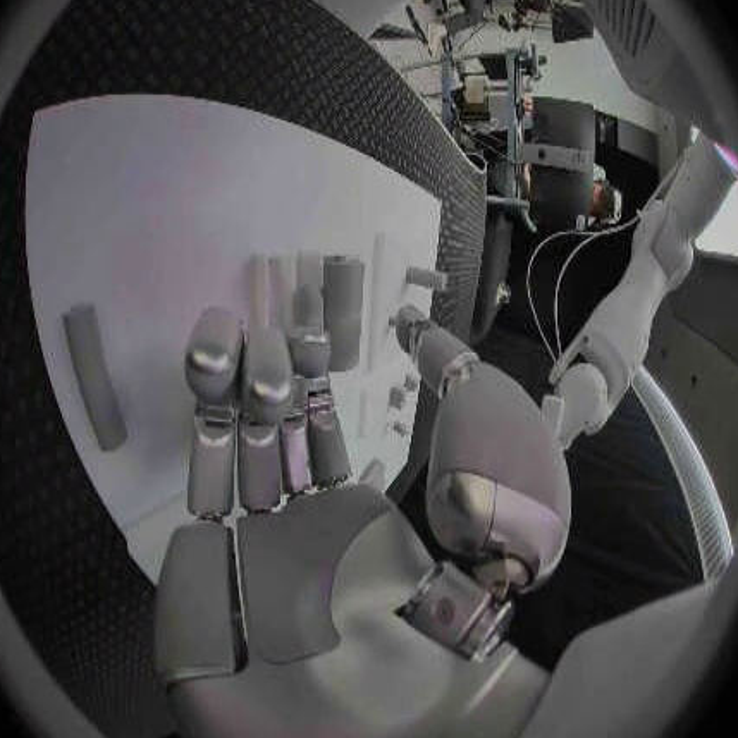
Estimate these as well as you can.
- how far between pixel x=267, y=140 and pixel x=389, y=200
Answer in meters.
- about 0.128 meters
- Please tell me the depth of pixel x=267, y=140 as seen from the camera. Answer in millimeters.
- about 95 millimeters
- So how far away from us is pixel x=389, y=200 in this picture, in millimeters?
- about 194 millimeters
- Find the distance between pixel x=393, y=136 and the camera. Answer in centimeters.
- about 17.8 centimeters
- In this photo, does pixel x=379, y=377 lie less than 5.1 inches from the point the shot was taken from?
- no
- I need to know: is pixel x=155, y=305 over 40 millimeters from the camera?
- yes
